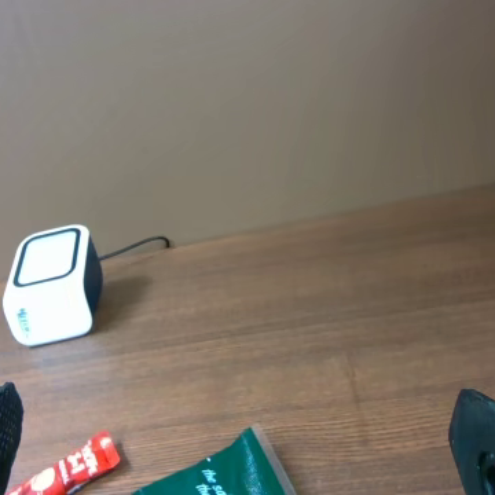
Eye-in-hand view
my fingertips and the small red-and-white packet: how far apart (millimetres)? Reply in plain English.
approx 265 mm
Which way is the white barcode scanner, left or right of the gripper jaws? Reply in plain English.
Going by the photo, left.
Work out how far the white barcode scanner is from the camera's viewpoint. In millimetres, please. Reply in plain English.
I'd estimate 473 mm.
